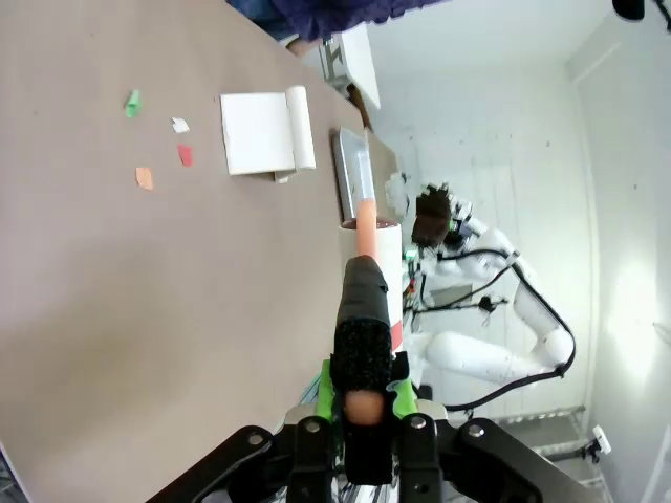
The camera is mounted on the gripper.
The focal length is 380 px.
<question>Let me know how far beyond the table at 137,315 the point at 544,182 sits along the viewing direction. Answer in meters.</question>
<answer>Around 3.17 m, I think.</answer>
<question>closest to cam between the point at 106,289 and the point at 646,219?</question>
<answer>Should be the point at 106,289.</answer>
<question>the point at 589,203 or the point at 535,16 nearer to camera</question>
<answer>The point at 535,16 is closest.</answer>
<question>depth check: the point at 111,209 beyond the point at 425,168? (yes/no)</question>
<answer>No</answer>
